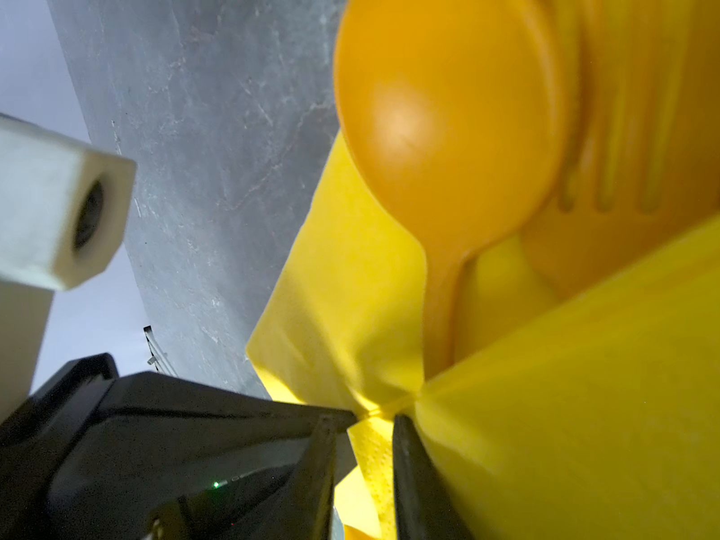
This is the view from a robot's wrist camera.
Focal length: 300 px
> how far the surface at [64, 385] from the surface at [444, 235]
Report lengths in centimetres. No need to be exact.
14 centimetres
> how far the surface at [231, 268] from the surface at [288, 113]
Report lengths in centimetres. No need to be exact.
10 centimetres
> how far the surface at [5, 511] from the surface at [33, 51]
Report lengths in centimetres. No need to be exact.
49 centimetres
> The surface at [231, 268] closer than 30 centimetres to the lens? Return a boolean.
True
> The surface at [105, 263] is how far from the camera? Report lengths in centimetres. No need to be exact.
8 centimetres
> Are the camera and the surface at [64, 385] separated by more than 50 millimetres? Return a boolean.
True
